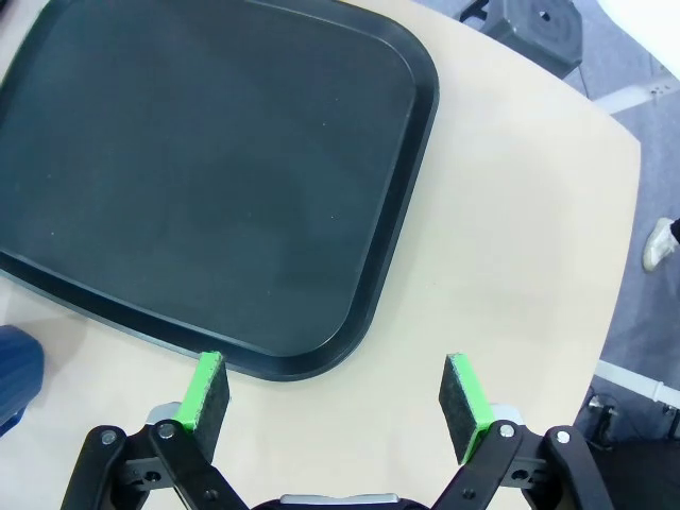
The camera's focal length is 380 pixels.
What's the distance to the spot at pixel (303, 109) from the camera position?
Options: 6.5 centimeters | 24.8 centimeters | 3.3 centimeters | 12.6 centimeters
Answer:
24.8 centimeters
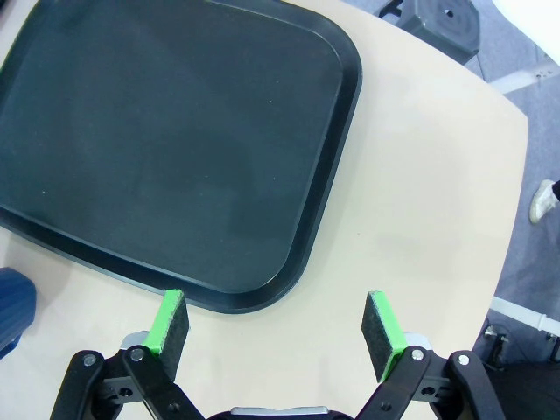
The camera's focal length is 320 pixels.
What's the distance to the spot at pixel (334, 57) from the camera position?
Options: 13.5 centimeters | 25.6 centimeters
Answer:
25.6 centimeters
